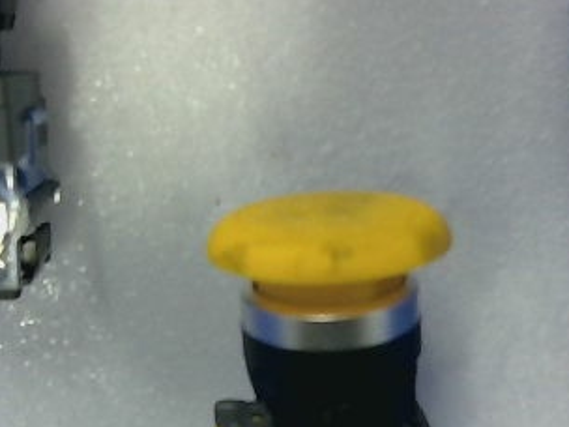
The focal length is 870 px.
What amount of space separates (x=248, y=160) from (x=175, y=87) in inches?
0.87

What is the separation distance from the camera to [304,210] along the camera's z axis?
0.153 m

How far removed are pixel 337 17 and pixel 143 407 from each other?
9.7 centimetres

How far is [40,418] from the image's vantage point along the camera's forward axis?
0.195 metres

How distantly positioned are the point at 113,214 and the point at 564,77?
10.3cm

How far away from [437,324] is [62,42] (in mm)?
103

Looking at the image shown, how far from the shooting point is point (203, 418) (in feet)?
0.650

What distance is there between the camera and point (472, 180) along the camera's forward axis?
0.193 metres

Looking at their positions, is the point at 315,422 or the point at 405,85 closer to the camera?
the point at 315,422

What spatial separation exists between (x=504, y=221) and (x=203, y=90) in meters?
0.073

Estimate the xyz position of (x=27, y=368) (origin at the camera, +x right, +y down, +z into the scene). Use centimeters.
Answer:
(-5.8, 3.5, 19.3)

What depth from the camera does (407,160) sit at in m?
0.192

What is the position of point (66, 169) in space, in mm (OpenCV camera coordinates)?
(-47, -10, 187)

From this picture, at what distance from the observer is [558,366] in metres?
0.202

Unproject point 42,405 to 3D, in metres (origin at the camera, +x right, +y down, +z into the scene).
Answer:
(-0.055, 0.043, 0.195)

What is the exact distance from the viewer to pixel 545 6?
18.8 centimetres

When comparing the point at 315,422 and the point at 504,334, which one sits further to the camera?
the point at 504,334

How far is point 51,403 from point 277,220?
80 millimetres

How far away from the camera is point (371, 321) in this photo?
0.141m

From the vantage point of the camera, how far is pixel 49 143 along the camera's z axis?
18.6 centimetres

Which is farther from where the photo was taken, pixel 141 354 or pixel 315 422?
pixel 141 354
